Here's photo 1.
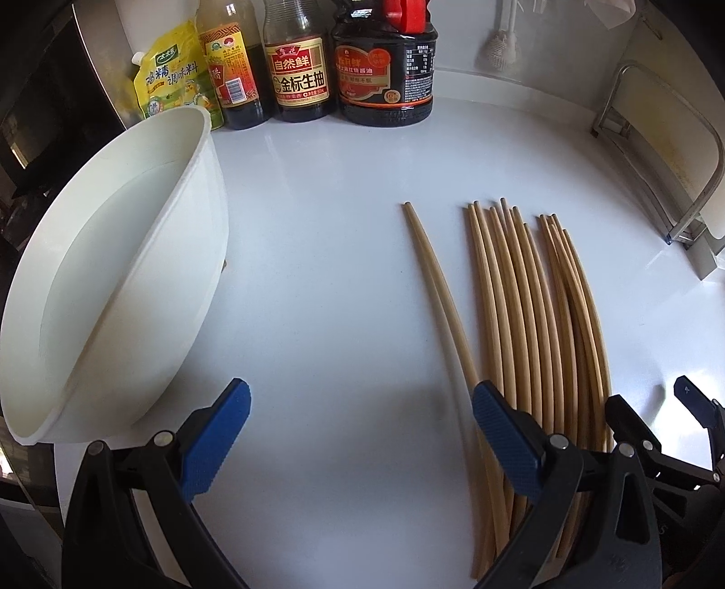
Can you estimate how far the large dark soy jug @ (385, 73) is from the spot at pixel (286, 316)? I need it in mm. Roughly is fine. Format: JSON {"answer_mm": 220}
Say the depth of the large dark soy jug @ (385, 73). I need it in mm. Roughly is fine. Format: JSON {"answer_mm": 180}
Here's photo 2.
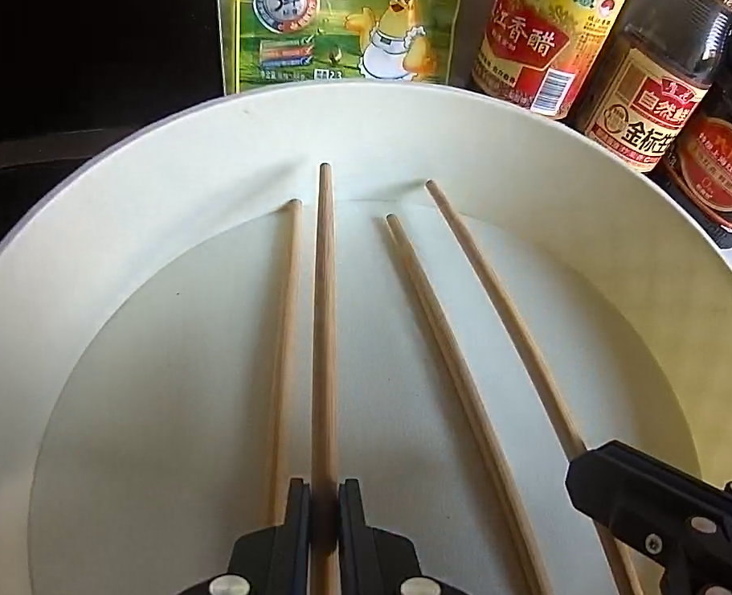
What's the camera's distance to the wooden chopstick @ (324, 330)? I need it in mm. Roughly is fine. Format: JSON {"answer_mm": 156}
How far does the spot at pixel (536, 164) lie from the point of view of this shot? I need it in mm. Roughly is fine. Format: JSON {"answer_mm": 190}
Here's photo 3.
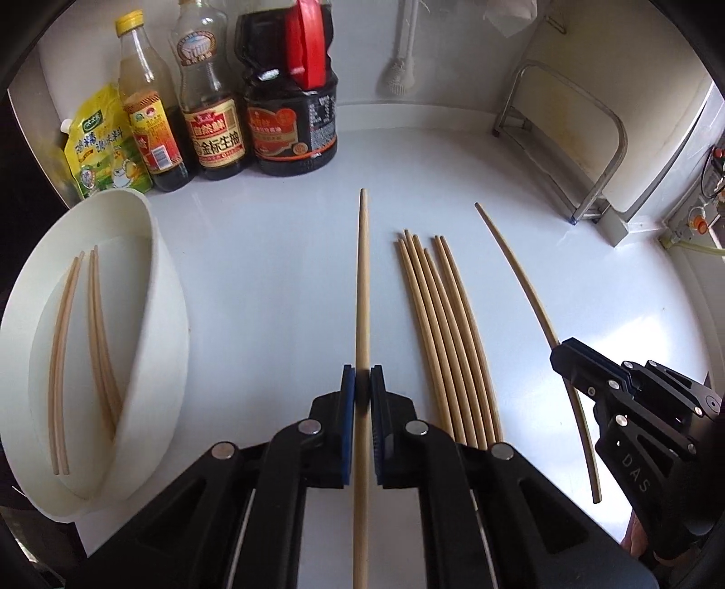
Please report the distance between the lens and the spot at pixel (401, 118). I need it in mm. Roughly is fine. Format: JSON {"answer_mm": 338}
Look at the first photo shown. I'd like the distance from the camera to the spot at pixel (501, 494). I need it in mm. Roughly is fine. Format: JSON {"answer_mm": 103}
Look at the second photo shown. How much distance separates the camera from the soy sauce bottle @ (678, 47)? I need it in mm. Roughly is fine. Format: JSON {"answer_mm": 207}
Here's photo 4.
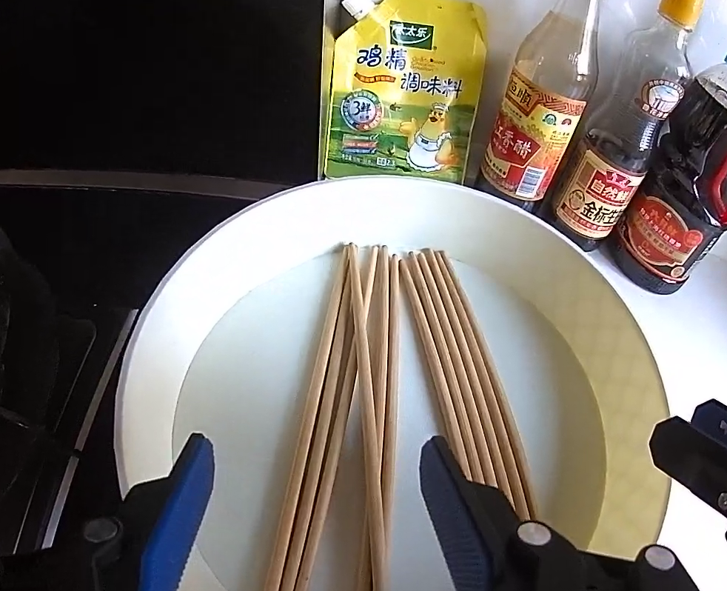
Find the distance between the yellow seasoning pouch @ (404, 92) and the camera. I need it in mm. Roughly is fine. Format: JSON {"answer_mm": 356}
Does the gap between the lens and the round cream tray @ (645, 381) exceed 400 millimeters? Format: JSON {"answer": false}
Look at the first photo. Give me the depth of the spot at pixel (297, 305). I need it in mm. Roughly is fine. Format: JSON {"answer_mm": 157}
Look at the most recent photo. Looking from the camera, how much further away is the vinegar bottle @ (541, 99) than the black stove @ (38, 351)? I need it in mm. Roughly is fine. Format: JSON {"answer_mm": 83}
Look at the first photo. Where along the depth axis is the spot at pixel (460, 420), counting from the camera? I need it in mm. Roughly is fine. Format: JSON {"answer_mm": 124}
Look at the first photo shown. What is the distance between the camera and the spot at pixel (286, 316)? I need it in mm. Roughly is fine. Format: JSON {"answer_mm": 154}
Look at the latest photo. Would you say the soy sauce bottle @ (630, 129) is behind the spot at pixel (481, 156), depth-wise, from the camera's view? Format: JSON {"answer": false}
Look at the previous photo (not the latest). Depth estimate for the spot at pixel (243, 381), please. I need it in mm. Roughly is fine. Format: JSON {"answer_mm": 182}
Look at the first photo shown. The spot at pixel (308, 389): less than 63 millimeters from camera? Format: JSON {"answer": false}
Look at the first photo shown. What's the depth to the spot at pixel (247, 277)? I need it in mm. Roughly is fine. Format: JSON {"answer_mm": 168}
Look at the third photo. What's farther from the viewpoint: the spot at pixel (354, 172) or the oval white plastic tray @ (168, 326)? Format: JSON {"answer": "spot at pixel (354, 172)"}
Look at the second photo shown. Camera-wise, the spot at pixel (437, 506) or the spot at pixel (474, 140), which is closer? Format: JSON {"answer": "spot at pixel (437, 506)"}
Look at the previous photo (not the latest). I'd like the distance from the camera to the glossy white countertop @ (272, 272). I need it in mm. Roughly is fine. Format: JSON {"answer_mm": 225}
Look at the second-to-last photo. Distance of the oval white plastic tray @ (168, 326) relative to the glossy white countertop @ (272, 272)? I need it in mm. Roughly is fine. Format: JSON {"answer_mm": 104}
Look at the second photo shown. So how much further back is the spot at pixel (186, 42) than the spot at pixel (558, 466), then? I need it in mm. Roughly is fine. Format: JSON {"answer_mm": 43}
